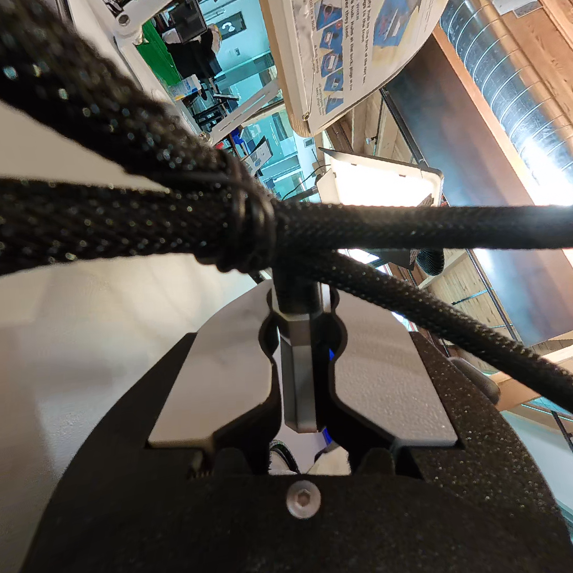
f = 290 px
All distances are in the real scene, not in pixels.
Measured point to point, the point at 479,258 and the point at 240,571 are 2.482 m apart.
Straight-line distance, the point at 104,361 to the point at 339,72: 0.445 m.
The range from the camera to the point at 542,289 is 1.901 m.
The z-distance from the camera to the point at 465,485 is 0.050 m.
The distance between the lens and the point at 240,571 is 0.040 m.
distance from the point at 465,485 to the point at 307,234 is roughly 0.059 m
